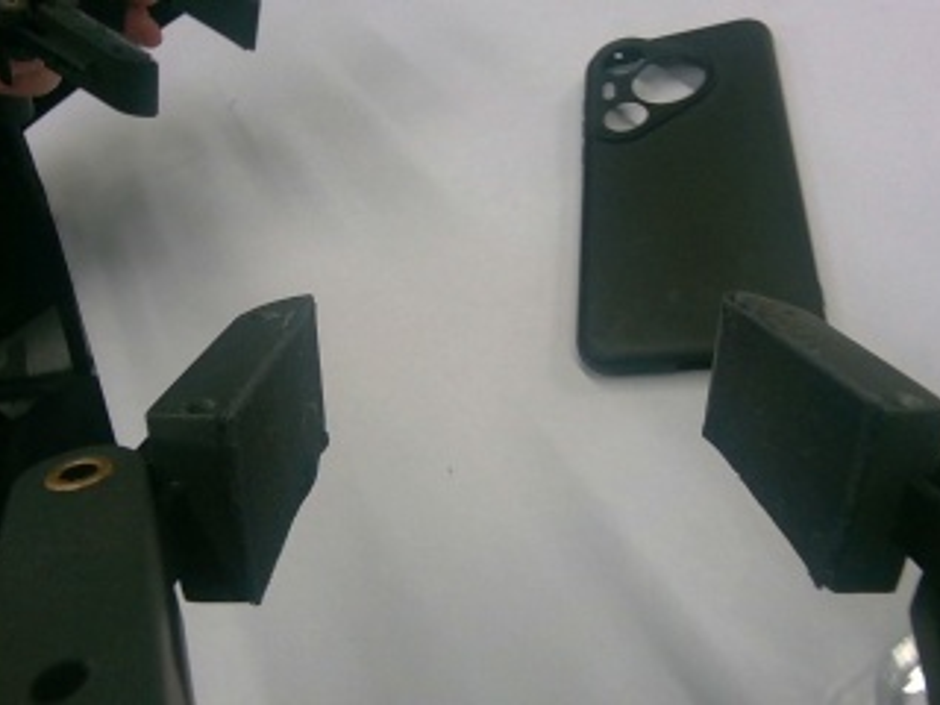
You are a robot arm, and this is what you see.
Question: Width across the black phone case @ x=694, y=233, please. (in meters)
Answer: 0.075 meters

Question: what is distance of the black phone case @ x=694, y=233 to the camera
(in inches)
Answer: 8.8 inches

